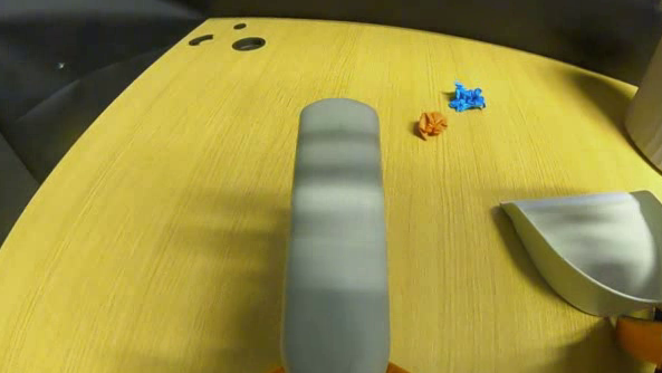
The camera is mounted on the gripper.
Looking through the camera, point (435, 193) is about 331 mm away.
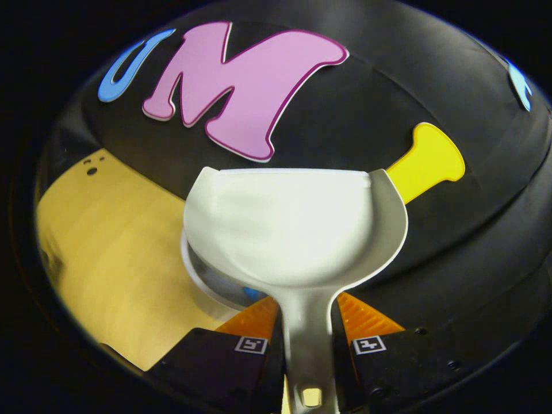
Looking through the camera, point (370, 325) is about 71 mm away.
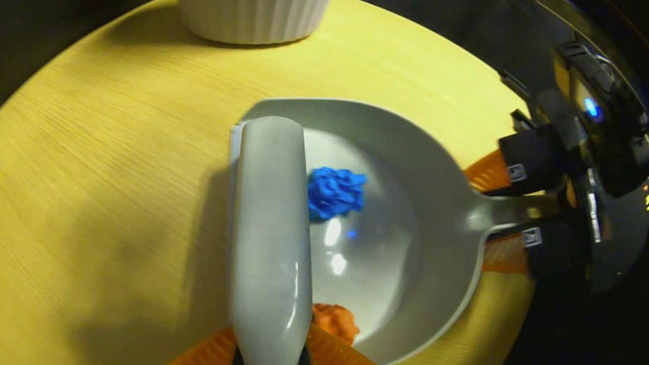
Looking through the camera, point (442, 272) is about 185 mm away.
